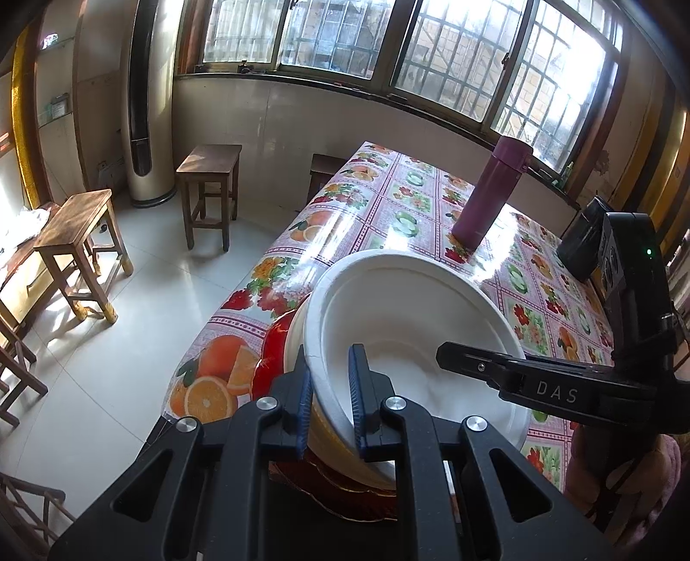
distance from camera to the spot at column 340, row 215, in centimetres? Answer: Along the camera's viewing axis, the spot at column 340, row 215 is 39.6 centimetres out.
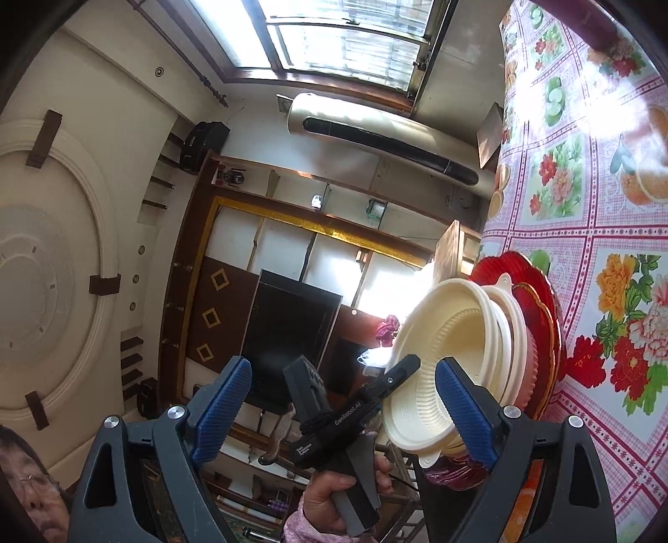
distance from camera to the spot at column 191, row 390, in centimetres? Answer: Along the camera's viewing axis, the spot at column 191, row 390 is 232.4 centimetres out.
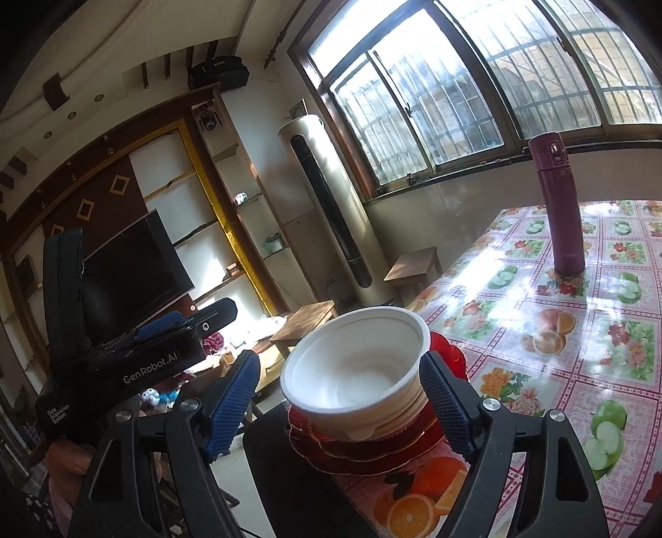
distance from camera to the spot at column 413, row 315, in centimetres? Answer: Along the camera's viewing axis, the spot at column 413, row 315 is 24.4 centimetres out.
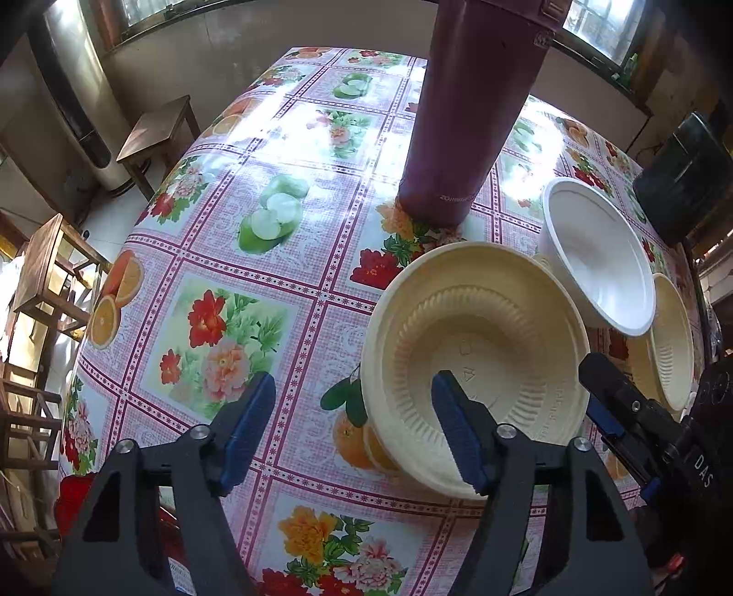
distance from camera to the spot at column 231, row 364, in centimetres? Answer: Along the camera's viewing axis, the spot at column 231, row 364 is 17.3 centimetres out.
